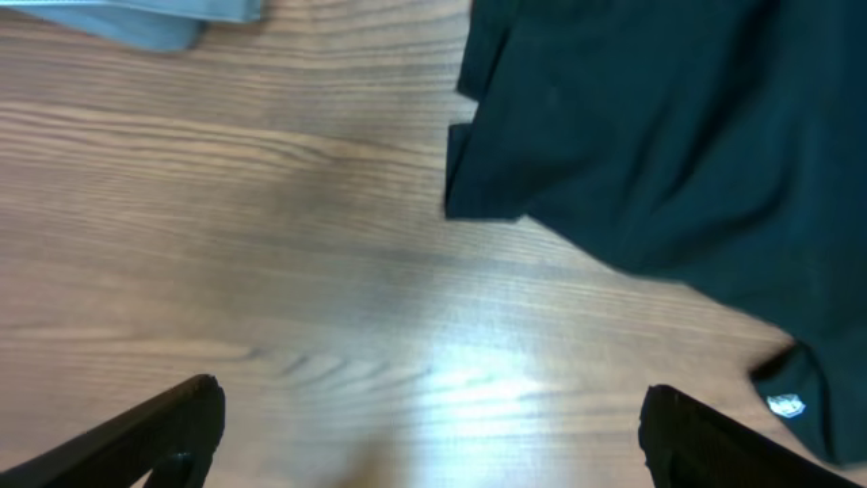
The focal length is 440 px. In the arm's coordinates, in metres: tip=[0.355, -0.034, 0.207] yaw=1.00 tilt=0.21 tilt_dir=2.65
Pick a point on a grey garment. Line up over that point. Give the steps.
Grey garment: pixel (152, 25)
Spot straight below the gripper: (438, 216)
Error right in the image ≈ -0.159 m
Error up in the image ≈ 0.113 m
Image right, in the arm's axes = (cos(yaw), sin(yaw)) = (cos(1.00), sin(1.00)) = (0.540, 0.841)
Image up, in the arm's axes = (-sin(yaw), cos(yaw)) = (-0.841, 0.540)
Move = error right × image right + error up × image up = -0.159 × (0.540, 0.841) + 0.113 × (-0.841, 0.540) = (-0.181, -0.073) m
Target = tip + move = (0.355, -0.034) + (-0.181, -0.073) = (0.174, -0.107) m
Length of the move = √((-0.181)² + (-0.073)²) = 0.195 m
Lined up before moving (within 0.02 m)? 0.195 ≥ 0.02, so no
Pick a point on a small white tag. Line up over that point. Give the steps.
Small white tag: pixel (787, 405)
Spot straight below the gripper: (438, 216)
Error right in the image ≈ 0.260 m
Error up in the image ≈ -0.135 m
Image right, in the arm's axes = (cos(yaw), sin(yaw)) = (cos(1.00), sin(1.00)) = (0.540, 0.841)
Image up, in the arm's axes = (-sin(yaw), cos(yaw)) = (-0.841, 0.540)
Move = error right × image right + error up × image up = 0.260 × (0.540, 0.841) + (-0.135) × (-0.841, 0.540) = (0.254, 0.146) m
Target = tip + move = (0.355, -0.034) + (0.254, 0.146) = (0.609, 0.112) m
Length of the move = √(0.254² + 0.146²) = 0.293 m
Lined up before moving (within 0.02 m)? 0.293 ≥ 0.02, so no
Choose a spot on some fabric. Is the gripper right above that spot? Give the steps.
Fabric: pixel (664, 134)
Spot straight below the gripper: (438, 216)
Error right in the image ≈ 0.146 m
Error up in the image ≈ 0.057 m
Image right, in the arm's axes = (cos(yaw), sin(yaw)) = (cos(1.00), sin(1.00)) = (0.540, 0.841)
Image up, in the arm's axes = (-sin(yaw), cos(yaw)) = (-0.841, 0.540)
Move = error right × image right + error up × image up = 0.146 × (0.540, 0.841) + 0.057 × (-0.841, 0.540) = (0.031, 0.154) m
Target = tip + move = (0.355, -0.034) + (0.031, 0.154) = (0.386, 0.120) m
Length of the move = √(0.031² + 0.154²) = 0.157 m
Lined up (within 0.02 m)? 0.157 ≥ 0.02, so no
